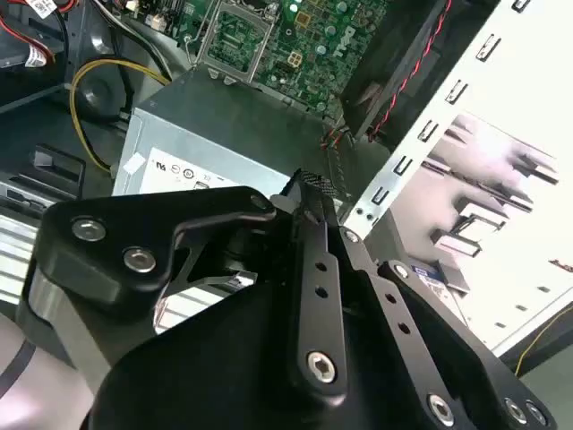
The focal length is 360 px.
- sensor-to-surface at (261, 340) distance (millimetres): 76
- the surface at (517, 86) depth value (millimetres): 332
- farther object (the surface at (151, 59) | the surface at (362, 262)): surface at (151, 59)
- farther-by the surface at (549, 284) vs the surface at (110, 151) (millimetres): 123
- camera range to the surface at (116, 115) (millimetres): 353
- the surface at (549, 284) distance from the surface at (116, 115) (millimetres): 562
